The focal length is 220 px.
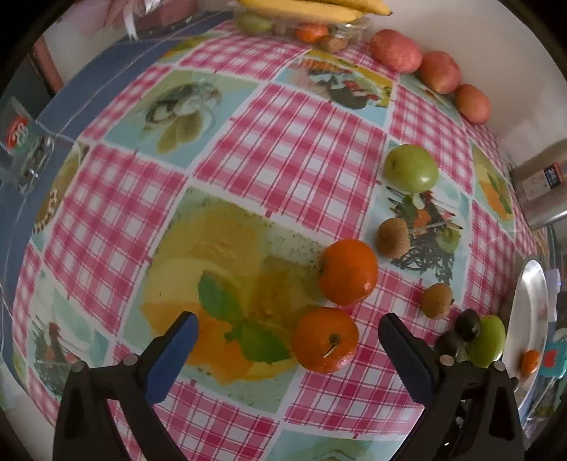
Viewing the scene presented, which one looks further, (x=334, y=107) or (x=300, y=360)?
(x=334, y=107)

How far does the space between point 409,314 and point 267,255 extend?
4.40 inches

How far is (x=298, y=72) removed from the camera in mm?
170

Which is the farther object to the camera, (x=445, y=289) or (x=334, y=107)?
(x=334, y=107)

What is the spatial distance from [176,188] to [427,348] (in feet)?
0.56

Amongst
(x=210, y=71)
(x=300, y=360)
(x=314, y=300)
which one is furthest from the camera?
(x=210, y=71)

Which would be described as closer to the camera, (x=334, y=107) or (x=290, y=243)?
(x=290, y=243)

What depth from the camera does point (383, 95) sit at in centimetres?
18.1

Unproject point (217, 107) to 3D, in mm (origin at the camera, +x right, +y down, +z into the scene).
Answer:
(-60, -121, 150)

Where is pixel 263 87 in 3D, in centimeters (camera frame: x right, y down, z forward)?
(-2.2, -15.2, 16.1)

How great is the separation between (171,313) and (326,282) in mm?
95

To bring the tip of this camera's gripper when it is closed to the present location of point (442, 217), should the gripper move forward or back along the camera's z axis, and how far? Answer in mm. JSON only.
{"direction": "forward", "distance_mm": 29}

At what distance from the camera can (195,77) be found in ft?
0.51

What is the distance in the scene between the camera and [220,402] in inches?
4.24

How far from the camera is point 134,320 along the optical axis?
0.363 feet

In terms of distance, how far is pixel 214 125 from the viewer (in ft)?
0.48

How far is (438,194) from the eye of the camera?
165 millimetres

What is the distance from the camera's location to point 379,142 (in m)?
0.16

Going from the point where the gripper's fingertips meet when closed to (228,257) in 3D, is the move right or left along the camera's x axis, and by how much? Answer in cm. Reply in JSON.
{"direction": "left", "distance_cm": 3.5}

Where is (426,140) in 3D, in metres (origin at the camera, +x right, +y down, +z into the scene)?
(0.147, -0.115, 0.175)

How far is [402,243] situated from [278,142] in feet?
0.37

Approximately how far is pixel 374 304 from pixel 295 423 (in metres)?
0.10

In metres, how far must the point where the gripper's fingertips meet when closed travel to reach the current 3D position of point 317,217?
0.06

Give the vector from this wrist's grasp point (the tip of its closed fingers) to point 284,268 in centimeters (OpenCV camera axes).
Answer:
(-0.2, -2.3, 0.1)

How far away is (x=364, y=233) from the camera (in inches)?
5.68

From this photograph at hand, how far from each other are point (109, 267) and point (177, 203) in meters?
0.07

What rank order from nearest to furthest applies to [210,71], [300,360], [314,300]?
[300,360] < [314,300] < [210,71]
